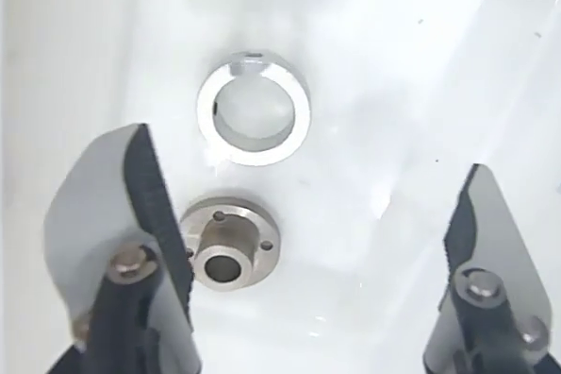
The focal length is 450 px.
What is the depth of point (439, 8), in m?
0.192
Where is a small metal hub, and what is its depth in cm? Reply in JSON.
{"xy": [232, 241], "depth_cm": 22.0}
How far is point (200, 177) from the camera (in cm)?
22.8
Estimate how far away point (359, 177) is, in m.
0.229
